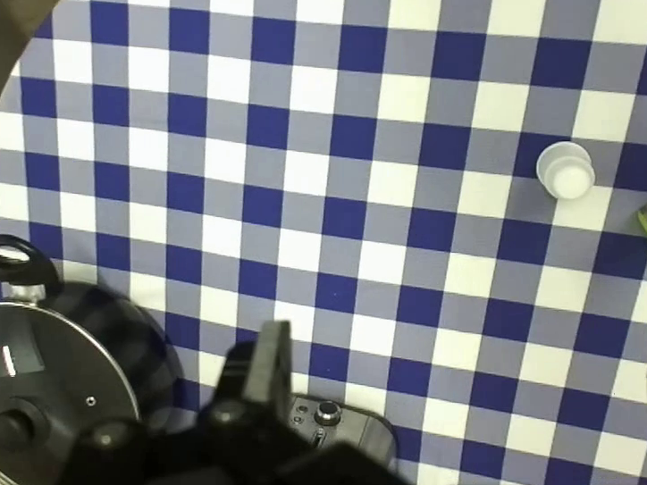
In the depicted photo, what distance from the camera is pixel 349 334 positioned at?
27.31 inches

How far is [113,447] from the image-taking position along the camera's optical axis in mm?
104

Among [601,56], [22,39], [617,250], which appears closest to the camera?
[601,56]

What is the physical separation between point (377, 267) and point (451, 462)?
233 mm

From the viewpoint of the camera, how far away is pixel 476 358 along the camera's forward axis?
661 mm

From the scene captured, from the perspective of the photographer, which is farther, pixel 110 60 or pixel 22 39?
pixel 22 39

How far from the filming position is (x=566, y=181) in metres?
0.528

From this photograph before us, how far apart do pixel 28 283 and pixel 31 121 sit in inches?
7.19

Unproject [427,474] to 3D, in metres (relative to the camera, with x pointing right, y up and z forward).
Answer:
(0.116, -0.258, 0.714)

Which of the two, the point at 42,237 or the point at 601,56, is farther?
the point at 42,237

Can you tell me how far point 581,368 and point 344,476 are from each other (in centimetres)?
60.4

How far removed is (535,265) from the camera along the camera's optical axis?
0.620 meters

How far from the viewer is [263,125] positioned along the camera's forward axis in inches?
26.05

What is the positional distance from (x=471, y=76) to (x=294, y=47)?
16.9 centimetres

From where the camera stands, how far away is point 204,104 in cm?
67.4

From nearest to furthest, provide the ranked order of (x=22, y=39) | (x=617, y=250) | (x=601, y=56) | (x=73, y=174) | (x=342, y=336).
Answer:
(x=601, y=56)
(x=617, y=250)
(x=342, y=336)
(x=73, y=174)
(x=22, y=39)

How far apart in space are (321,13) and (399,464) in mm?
480

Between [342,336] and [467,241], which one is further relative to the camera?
[342,336]

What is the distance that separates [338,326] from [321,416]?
96 millimetres

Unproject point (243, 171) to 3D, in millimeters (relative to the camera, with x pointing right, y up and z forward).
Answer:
(-82, 73, 681)

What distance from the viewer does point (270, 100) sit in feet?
2.142

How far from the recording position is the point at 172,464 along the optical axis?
111mm

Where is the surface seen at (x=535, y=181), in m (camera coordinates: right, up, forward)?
(0.195, 0.056, 0.600)
